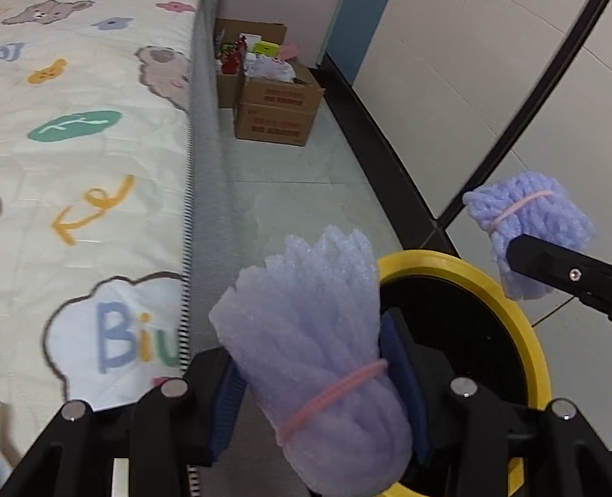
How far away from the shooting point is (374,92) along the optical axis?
1216mm

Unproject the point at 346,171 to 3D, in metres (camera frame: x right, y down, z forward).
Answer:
(0.158, -0.297, 1.327)

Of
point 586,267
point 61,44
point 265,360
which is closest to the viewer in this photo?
point 265,360

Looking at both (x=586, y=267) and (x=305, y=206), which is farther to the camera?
(x=305, y=206)

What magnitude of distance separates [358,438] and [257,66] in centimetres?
118.0

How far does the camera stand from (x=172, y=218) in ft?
0.91

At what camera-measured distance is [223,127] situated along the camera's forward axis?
1.27 m

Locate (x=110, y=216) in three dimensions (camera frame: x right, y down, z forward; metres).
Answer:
(-0.156, -0.025, 0.248)

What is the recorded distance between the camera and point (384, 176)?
1.21 meters

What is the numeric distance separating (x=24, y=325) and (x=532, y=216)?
313mm

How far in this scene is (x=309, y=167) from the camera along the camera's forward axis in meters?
1.27

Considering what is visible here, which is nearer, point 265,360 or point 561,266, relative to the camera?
point 265,360

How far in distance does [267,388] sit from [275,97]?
1.20 meters

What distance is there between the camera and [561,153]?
579 mm

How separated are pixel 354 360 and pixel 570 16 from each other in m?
0.85

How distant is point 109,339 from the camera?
19.0cm

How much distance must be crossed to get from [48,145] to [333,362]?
347 mm

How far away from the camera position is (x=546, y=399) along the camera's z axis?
0.29 meters

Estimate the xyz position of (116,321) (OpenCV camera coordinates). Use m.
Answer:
(-0.122, 0.048, 0.199)

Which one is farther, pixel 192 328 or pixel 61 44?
pixel 61 44

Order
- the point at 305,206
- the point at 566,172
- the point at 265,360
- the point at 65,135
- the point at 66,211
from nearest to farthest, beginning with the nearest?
the point at 265,360
the point at 66,211
the point at 65,135
the point at 566,172
the point at 305,206

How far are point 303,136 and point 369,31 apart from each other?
521 millimetres

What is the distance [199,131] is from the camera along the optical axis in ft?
1.22
